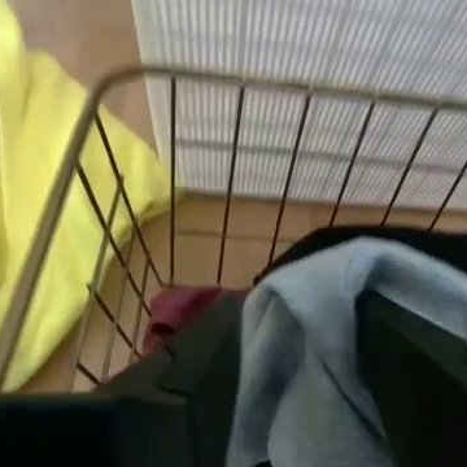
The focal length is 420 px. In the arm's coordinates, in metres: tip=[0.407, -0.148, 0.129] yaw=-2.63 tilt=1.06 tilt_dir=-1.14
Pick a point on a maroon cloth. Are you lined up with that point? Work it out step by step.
Maroon cloth: at (180, 311)
Going straight down, the gripper lands at: (296, 307)
Error right in the image ~ -0.035 m
Error up in the image ~ 0.048 m
Image right, in the arm's axes = (cos(yaw), sin(yaw)) = (cos(-2.63), sin(-2.63)) = (-0.872, -0.490)
Image up, in the arm's axes = (-sin(yaw), cos(yaw)) = (0.490, -0.872)
Move = error right * image right + error up * image up = -0.035 * (-0.872, -0.490) + 0.048 * (0.490, -0.872) = (0.054, -0.025) m
Target = tip + move = (0.407, -0.148) + (0.054, -0.025) = (0.461, -0.173) m
Distance to move = sqrt(0.054**2 + (-0.025)**2) = 0.060 m
Lined up (within 0.02 m)? 0.060 >= 0.02, so no
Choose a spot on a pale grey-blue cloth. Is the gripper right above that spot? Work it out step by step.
Pale grey-blue cloth: at (321, 339)
Going straight down, the gripper lands at: (296, 307)
Error right in the image ~ 0.005 m
Error up in the image ~ -0.009 m
Image right, in the arm's axes = (cos(yaw), sin(yaw)) = (cos(-2.63), sin(-2.63)) = (-0.872, -0.490)
Image up, in the arm's axes = (-sin(yaw), cos(yaw)) = (0.490, -0.872)
Move = error right * image right + error up * image up = 0.005 * (-0.872, -0.490) + (-0.009) * (0.490, -0.872) = (-0.009, 0.005) m
Target = tip + move = (0.407, -0.148) + (-0.009, 0.005) = (0.398, -0.143) m
Distance to move = sqrt((-0.009)**2 + 0.005**2) = 0.010 m
Lined up (within 0.02 m)? 0.010 < 0.02, so yes
